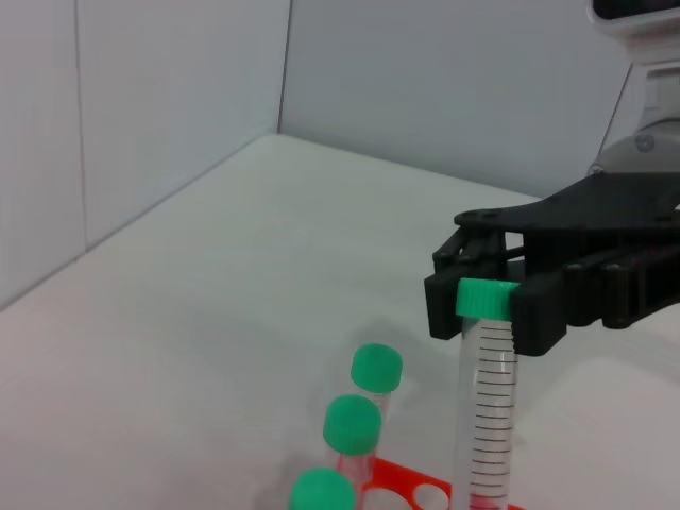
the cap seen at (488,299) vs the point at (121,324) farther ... The point at (121,324)
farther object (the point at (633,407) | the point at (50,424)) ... The point at (633,407)
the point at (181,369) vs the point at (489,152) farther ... The point at (489,152)
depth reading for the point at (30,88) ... 39.7 cm
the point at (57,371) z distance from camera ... 39.9 cm
